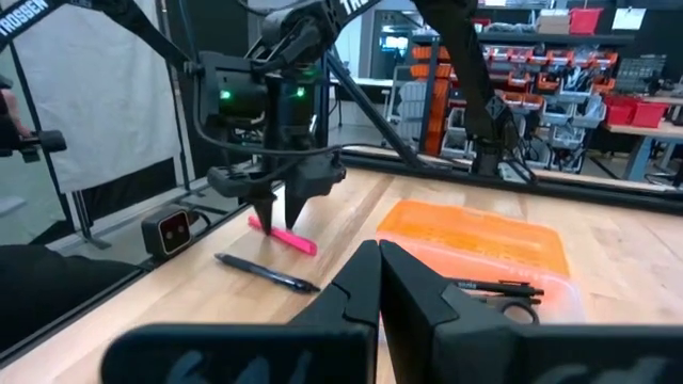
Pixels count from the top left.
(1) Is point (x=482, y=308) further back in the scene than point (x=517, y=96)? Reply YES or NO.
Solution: NO
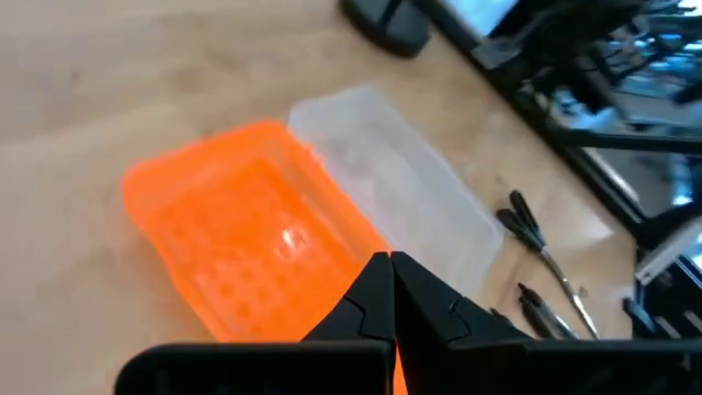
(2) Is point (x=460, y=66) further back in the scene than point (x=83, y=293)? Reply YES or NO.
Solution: YES
